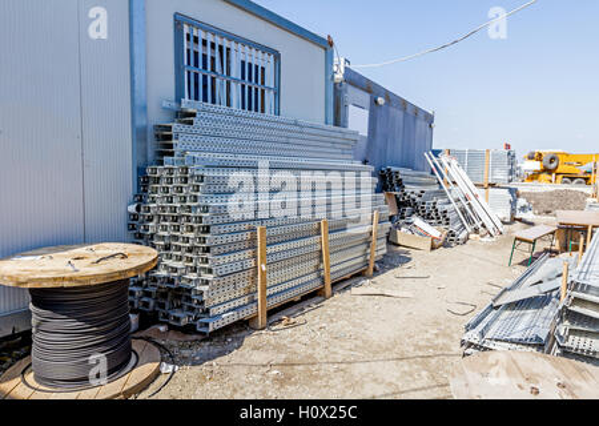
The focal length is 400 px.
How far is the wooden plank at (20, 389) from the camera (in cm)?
367.6
